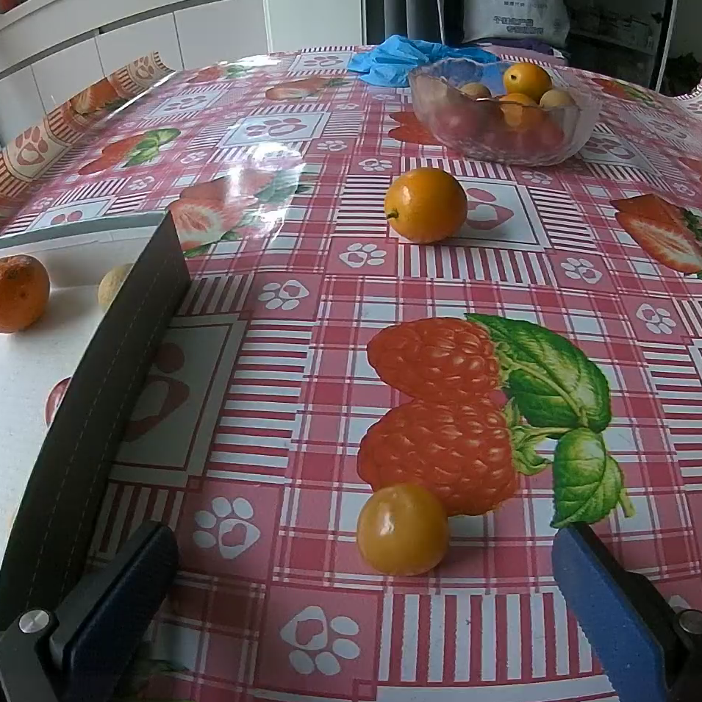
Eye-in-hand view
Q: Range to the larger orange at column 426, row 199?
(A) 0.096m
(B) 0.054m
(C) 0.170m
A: C
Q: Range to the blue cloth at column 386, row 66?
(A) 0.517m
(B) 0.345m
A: B
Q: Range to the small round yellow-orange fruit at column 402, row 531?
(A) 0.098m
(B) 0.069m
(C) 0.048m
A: A
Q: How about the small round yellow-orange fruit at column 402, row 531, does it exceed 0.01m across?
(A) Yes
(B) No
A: A
